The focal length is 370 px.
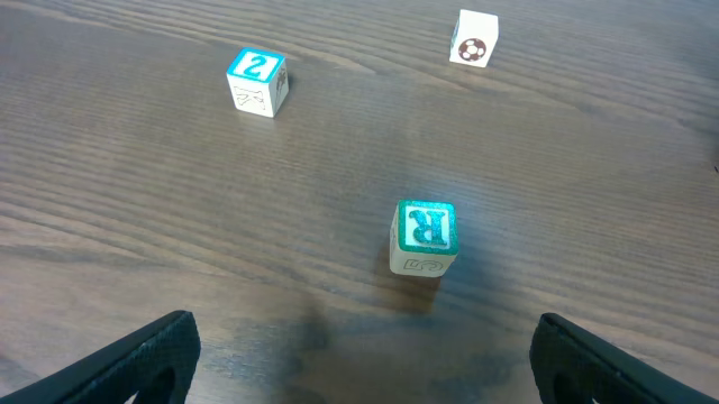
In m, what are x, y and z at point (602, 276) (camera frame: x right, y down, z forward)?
(0.140, 0.043, 0.210)

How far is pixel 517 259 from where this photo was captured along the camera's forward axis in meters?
0.212

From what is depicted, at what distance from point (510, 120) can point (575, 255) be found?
109 mm

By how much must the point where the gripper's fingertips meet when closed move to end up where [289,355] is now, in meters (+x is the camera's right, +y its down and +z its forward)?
(-0.035, 0.041, 0.082)

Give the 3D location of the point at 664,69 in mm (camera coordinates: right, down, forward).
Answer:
(266, -118, 318)

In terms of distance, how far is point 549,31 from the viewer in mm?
336

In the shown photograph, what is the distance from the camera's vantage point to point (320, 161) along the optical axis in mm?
240

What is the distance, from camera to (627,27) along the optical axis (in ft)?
1.148

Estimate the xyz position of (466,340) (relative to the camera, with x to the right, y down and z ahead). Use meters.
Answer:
(0.054, 0.071, 0.187)

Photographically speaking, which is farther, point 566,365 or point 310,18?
point 310,18

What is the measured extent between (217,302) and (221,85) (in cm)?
16.4

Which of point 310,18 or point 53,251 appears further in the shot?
point 310,18

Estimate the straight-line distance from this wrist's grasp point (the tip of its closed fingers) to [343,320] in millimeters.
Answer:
97

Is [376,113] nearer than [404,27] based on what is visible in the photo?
Yes

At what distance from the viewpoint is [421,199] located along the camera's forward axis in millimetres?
230

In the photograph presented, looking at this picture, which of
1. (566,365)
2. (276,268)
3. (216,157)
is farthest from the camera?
(216,157)

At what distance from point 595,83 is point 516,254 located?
18.8cm

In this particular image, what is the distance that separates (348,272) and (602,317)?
0.463 feet

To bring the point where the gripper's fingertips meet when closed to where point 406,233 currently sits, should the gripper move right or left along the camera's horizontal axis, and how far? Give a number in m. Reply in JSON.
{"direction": "right", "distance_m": 0.023}

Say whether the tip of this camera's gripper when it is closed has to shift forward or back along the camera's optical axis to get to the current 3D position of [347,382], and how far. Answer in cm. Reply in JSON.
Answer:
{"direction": "forward", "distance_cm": 7.8}

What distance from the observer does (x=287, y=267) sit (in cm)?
20.0

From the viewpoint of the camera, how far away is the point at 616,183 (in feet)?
0.810

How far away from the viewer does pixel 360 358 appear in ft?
0.586

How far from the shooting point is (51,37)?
0.936 ft

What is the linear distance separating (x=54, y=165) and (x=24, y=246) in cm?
5.5

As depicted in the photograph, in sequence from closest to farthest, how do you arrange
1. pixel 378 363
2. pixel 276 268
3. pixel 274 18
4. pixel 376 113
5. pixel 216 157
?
1. pixel 378 363
2. pixel 276 268
3. pixel 216 157
4. pixel 376 113
5. pixel 274 18

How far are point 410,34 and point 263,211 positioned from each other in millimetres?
209
